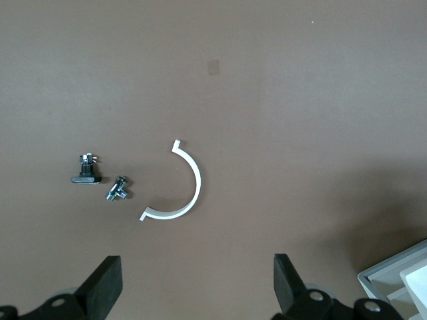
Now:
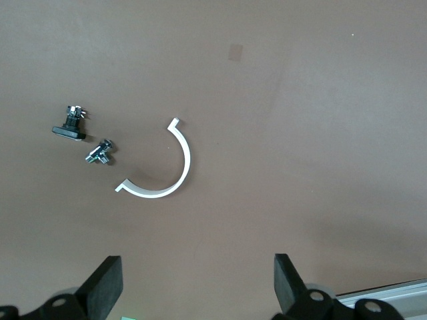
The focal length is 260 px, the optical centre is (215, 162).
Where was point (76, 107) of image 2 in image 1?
[87, 155]
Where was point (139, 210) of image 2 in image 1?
[166, 232]
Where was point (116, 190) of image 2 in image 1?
[141, 219]
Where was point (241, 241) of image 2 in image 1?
[267, 236]
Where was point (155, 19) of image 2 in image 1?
[136, 59]
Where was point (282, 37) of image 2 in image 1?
[250, 42]
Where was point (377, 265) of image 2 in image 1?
[404, 224]
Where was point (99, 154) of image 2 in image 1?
[117, 190]
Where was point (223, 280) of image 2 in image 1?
[261, 278]
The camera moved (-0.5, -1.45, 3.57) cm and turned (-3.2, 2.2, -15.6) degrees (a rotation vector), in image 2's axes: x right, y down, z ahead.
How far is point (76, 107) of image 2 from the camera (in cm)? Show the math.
In image 1: (87, 155)
Lens distortion: small
Corrected for the turn = (87, 155) rotated by (3.2, -2.2, 15.6) degrees = (82, 104)
Shift in x = 82 - 76 = 6 px, too small to triangulate
Estimated depth ≈ 50.0 cm
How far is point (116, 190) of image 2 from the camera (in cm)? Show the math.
In image 1: (141, 219)
Lens distortion: small
Corrected for the turn = (141, 219) rotated by (3.2, -2.2, 15.6) degrees = (120, 181)
Shift in y = 181 - 190 = -9 px, too small to triangulate
Estimated depth ≈ 53.9 cm
